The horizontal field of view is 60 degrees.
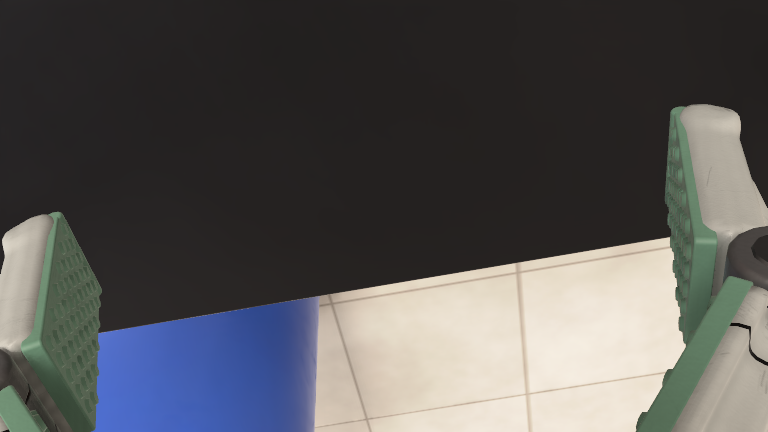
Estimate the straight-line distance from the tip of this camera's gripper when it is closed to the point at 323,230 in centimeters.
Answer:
11.5

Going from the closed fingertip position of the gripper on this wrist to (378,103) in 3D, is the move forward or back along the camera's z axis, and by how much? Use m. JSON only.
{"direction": "forward", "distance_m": 0.081}

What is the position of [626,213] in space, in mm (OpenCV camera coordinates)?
(99, -1, 274)

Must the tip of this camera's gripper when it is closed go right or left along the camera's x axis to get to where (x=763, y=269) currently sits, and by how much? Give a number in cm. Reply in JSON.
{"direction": "right", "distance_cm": 6.0}

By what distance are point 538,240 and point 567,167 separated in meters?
0.04

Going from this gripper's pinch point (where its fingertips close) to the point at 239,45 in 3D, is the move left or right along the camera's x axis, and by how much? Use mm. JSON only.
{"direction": "left", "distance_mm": 44}

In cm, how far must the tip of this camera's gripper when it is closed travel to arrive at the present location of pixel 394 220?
11.2

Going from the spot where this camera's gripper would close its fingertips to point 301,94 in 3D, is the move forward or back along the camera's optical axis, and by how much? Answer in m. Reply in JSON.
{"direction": "forward", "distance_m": 0.077}

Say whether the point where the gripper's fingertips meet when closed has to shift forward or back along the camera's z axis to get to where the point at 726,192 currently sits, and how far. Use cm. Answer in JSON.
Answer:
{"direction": "back", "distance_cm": 4.2}

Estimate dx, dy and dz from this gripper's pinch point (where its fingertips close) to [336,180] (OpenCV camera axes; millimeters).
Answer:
(-14, -11, 99)

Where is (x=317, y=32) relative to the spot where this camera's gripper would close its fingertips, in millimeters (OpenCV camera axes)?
(-18, -58, 65)

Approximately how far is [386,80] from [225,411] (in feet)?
1.57

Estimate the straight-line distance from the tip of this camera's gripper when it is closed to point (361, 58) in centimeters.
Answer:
8.7

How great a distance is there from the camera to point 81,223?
0.861 feet

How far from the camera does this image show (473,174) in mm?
259

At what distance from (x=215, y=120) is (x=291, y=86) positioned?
1.21 inches

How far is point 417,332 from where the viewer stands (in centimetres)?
111.9

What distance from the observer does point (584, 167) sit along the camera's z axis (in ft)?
0.85

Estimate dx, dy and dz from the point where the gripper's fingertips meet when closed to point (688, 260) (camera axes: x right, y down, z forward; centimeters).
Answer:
(5.7, 1.1, -4.3)

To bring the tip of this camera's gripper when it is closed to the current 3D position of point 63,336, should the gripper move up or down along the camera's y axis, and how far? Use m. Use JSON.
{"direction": "down", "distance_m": 0.026}
